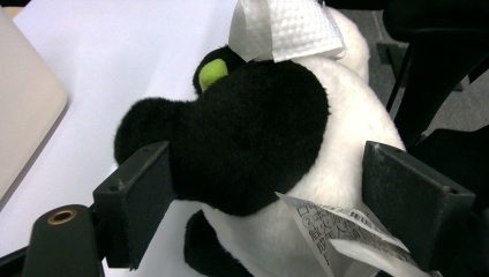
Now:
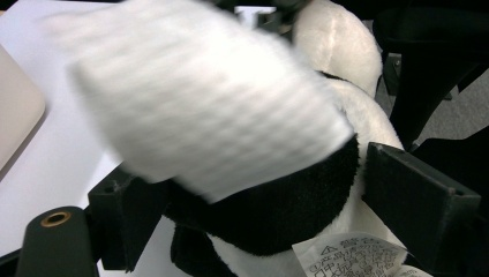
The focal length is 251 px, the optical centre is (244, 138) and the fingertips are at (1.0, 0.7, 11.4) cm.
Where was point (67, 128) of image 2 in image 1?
[87, 120]
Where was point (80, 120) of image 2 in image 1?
[99, 111]
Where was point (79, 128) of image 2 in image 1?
[97, 120]
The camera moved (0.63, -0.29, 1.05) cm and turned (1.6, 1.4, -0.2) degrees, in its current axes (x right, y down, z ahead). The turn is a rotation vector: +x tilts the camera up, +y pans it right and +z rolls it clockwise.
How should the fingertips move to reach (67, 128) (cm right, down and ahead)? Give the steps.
In image 1: (87, 120)
Lens distortion: small
Without the rotation = (87, 120) rotated by (-1.6, -1.4, 0.2) degrees = (79, 126)
Parallax in x = 79 - 67 = 12 px
Pixels from centre = 79 - 244 = -165 px
Depth = (focal length * move right - pixels from centre * move ahead) / parallax = (251 * 0.63 - (-165) * 1.05) / 12 = (158.13 - (-173.25)) / 12 = 331.38 / 12 = 27.6 cm
Right of the camera ~ -19.7 cm
Down from the camera ~ -1.1 cm
From the fingertips = (right, down, depth) - fingertips = (-19.7, -1.1, 27.6) - (1.0, 0.7, 11.4) = (-20.7, -1.8, 16.2) cm
Between the fingers? no
